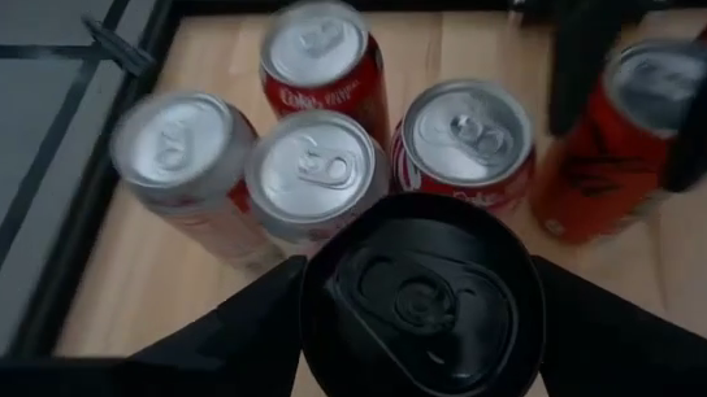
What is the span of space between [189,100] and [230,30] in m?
0.220

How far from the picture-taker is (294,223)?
17.3 centimetres

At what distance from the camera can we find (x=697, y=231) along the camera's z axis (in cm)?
25.4

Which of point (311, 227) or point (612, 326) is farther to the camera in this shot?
point (311, 227)

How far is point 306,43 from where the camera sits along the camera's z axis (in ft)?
0.681

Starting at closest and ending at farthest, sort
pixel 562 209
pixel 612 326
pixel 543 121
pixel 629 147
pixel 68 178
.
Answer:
pixel 612 326
pixel 629 147
pixel 562 209
pixel 543 121
pixel 68 178

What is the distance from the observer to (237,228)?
0.219 metres

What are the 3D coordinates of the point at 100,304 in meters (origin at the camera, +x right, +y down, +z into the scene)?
(-0.171, 0.072, 0.291)

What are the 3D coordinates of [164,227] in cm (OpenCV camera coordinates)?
(-13.7, 2.1, 31.1)

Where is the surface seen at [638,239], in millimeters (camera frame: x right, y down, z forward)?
(183, 26, 258)

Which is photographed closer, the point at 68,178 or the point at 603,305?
the point at 603,305

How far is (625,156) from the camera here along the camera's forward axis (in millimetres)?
172

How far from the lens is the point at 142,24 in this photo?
0.386 m

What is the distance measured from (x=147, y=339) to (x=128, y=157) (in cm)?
14.0

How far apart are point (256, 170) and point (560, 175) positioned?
155 millimetres

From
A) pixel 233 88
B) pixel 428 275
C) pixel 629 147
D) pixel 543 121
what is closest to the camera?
pixel 428 275

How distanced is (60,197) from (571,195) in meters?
1.571

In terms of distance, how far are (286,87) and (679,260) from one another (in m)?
0.256

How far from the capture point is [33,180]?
1.429m

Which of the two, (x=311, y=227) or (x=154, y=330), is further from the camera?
(x=154, y=330)

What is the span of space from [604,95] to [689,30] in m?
0.237

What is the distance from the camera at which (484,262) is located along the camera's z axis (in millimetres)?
95

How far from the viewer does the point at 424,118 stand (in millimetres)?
179
